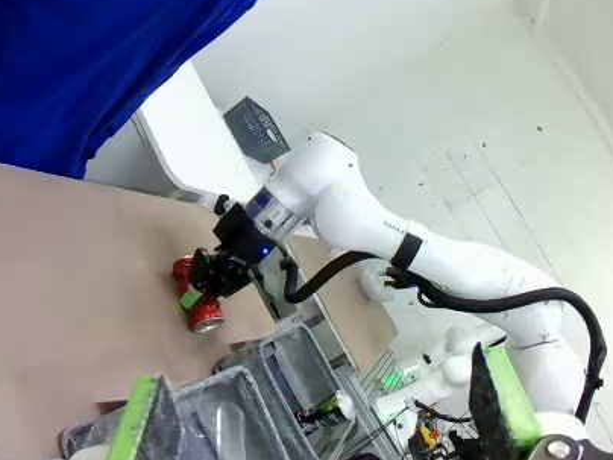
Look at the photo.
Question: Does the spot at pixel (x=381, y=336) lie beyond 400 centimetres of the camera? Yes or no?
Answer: No.

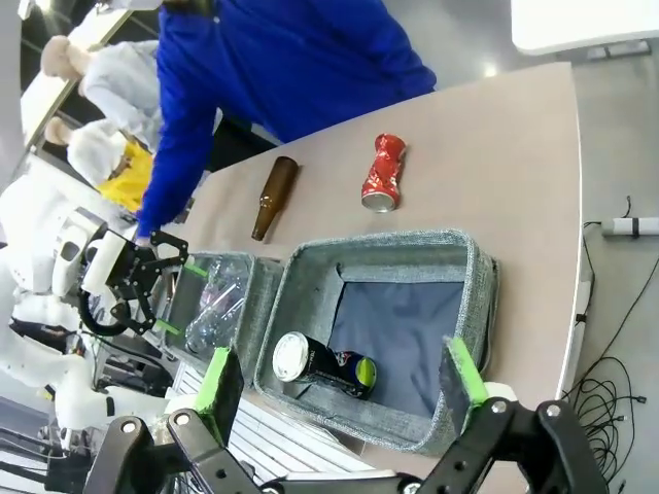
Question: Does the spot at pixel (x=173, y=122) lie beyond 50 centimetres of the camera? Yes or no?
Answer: Yes.

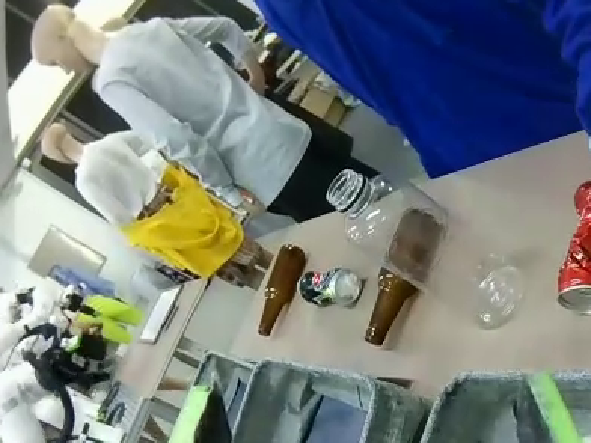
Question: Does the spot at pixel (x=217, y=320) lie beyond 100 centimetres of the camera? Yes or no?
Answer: Yes.

